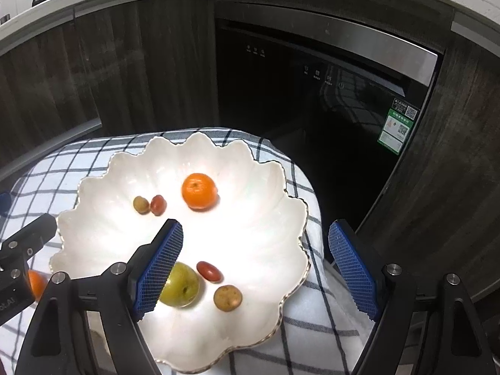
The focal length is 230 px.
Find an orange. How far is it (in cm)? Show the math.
Pixel: (199, 191)
Edges: (191, 174), (206, 209)
Apparent size = √((206 − 191)² + (209 − 174)²) = 38 px
True size ≈ 4.8 cm
Depth = focal length × true size ÷ apparent size = 230 × 4.8 ÷ 38 = 29.1 cm
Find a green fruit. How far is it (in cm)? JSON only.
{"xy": [180, 289], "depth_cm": 17.5}
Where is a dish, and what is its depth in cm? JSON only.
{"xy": [251, 235], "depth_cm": 25.8}
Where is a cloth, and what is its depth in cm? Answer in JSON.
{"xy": [317, 344], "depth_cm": 16.3}
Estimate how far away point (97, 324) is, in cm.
15.3
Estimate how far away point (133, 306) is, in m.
0.058
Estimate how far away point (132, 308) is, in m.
0.057
